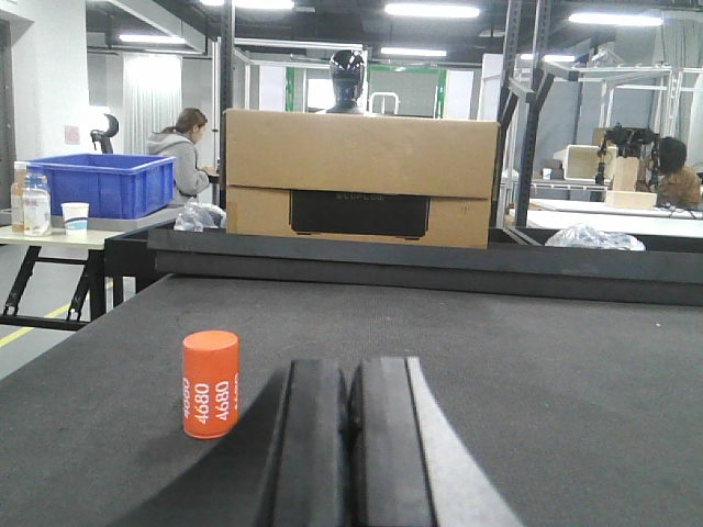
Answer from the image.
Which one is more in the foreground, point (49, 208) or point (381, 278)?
Out of point (49, 208) and point (381, 278), closest to the camera is point (381, 278).

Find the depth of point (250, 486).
The image puts point (250, 486) at a depth of 7.4 cm.

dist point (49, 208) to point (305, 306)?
Point (49, 208) and point (305, 306) sit about 100.8 cm from each other.

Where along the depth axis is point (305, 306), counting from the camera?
The distance between the lens and point (305, 306) is 82.5 cm.

